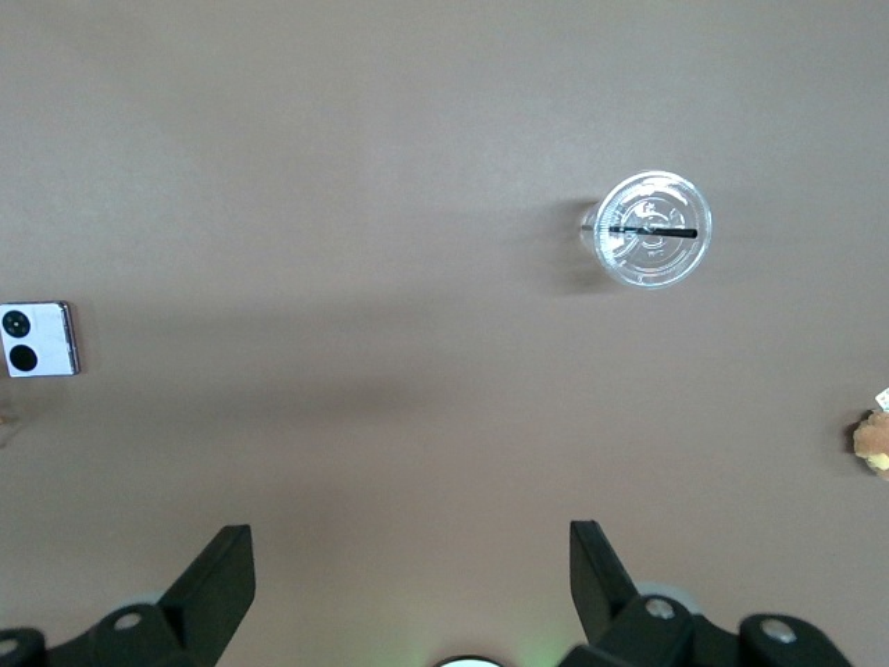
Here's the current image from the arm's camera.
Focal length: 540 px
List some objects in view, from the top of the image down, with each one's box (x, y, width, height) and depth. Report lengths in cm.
- clear glass cup: [581, 171, 132, 118], 44.9 cm
- white smartphone: [0, 302, 79, 76], 60.4 cm

